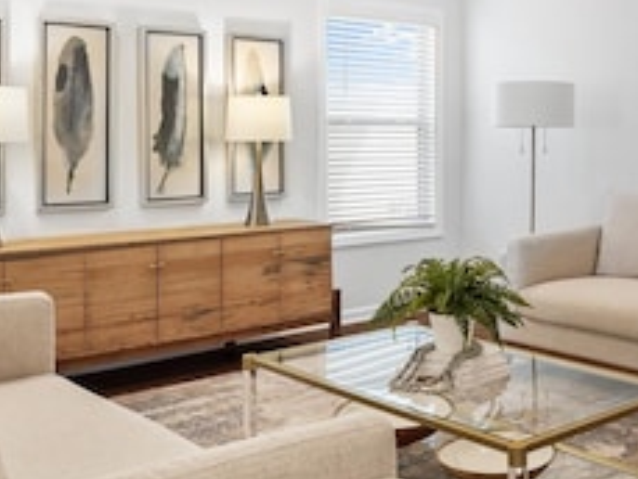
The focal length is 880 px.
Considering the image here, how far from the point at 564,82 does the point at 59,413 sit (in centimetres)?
367

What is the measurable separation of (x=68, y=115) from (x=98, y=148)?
0.74 feet

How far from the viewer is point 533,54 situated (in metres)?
5.62

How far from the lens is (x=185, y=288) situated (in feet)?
15.6

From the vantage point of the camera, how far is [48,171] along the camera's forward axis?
4853 mm

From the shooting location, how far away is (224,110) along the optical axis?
5.28 meters

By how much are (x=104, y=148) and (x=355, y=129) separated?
1579mm

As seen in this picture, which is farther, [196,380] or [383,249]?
[383,249]

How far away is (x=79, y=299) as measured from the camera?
4.48 meters

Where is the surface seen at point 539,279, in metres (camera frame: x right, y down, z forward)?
(1.16, 0.22, 4.54)

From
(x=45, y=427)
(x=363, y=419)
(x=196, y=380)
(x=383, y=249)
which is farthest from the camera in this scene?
(x=383, y=249)

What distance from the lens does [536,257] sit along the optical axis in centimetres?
455

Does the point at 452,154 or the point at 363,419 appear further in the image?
the point at 452,154

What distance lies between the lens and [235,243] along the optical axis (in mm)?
4889

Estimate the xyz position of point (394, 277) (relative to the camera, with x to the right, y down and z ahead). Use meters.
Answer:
(0.53, 0.24, 6.00)

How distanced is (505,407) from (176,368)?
267 centimetres

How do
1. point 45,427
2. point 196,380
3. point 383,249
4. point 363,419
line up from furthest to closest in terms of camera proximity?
point 383,249 → point 196,380 → point 45,427 → point 363,419

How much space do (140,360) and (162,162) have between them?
107cm

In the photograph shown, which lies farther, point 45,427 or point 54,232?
point 54,232

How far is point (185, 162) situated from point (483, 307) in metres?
2.64

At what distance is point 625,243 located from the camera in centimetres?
459

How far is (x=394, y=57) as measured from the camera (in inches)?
233

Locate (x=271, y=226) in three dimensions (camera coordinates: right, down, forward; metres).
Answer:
(-0.23, -0.08, 5.06)
